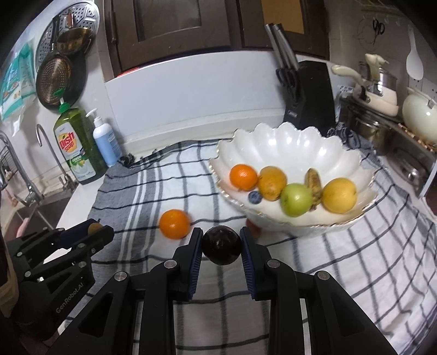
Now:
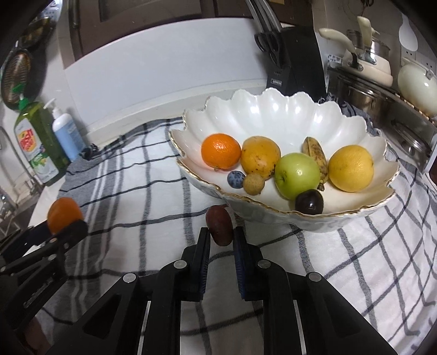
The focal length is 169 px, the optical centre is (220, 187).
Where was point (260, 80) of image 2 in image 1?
[279, 109]
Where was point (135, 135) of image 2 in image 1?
[170, 151]
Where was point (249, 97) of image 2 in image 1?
[268, 131]
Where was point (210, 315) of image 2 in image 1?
[228, 289]
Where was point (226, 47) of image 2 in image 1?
[251, 79]
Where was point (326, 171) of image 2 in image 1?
[319, 196]
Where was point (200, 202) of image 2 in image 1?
[226, 213]
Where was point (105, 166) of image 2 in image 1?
[144, 175]
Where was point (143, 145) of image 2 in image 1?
[178, 161]
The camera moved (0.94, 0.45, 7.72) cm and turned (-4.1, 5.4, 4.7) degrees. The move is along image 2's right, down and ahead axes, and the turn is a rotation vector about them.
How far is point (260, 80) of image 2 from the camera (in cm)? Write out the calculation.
Match in image 1: (279, 109)
Lens distortion: too large to triangulate
Depth ≈ 39.6 cm
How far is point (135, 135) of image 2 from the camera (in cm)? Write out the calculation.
Match in image 1: (170, 151)
Lens distortion: too large to triangulate
Depth ≈ 32.5 cm
